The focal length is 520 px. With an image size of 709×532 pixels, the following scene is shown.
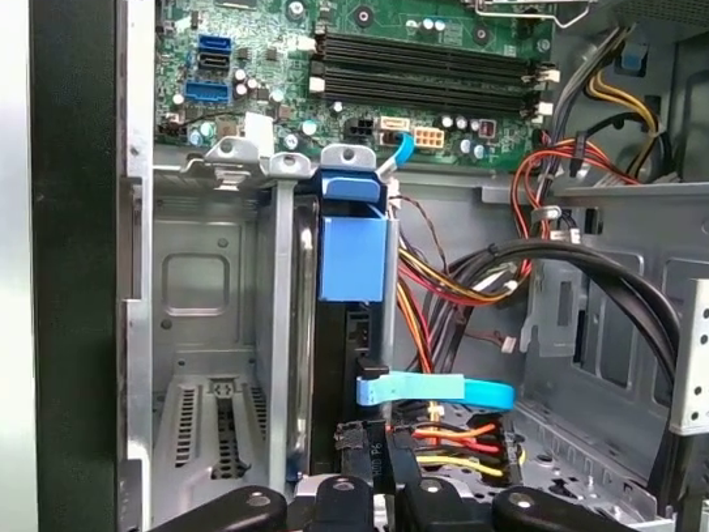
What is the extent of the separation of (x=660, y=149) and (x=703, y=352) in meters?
0.226

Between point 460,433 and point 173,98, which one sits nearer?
point 460,433

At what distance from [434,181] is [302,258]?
0.184 meters

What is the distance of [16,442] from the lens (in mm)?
126

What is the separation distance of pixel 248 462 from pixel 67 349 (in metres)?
0.103

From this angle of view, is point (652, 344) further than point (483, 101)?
No

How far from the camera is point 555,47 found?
0.341 meters

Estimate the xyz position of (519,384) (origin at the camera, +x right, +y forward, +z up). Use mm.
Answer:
(116, 366, -84)

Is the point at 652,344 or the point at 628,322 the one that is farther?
the point at 628,322

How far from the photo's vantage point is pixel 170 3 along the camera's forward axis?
0.266 m

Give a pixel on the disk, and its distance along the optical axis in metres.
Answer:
(353, 259), 0.162 metres

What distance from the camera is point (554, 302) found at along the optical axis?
11.87 inches

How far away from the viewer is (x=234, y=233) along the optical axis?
302 millimetres

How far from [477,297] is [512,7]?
0.183 meters

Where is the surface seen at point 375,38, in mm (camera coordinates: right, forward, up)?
(12, 294, 130)

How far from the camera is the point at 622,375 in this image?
28.0 centimetres

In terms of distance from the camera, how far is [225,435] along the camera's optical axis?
0.753ft

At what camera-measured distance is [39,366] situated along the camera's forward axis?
12.5 cm
